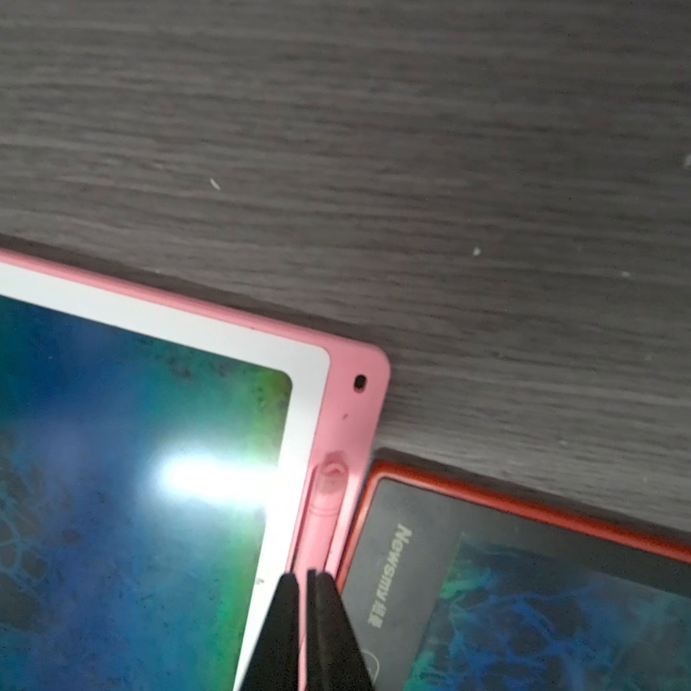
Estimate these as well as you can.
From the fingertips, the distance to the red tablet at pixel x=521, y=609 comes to 6.7 cm.
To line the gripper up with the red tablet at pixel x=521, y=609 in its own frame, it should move 5.8 cm right and 2.9 cm down.
